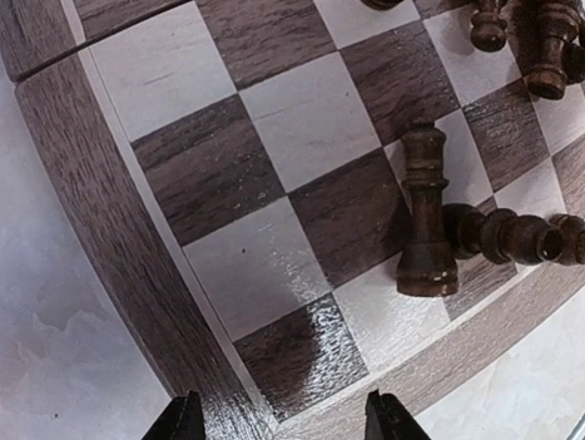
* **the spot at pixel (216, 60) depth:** 4.3 inches
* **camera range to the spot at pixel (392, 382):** 5.1 inches
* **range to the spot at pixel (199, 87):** 4.3 inches
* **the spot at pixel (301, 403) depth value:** 4.8 inches
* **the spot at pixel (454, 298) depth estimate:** 5.2 inches
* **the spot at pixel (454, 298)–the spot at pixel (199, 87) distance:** 3.9 inches
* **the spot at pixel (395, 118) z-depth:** 4.8 inches
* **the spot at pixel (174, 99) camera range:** 4.2 inches
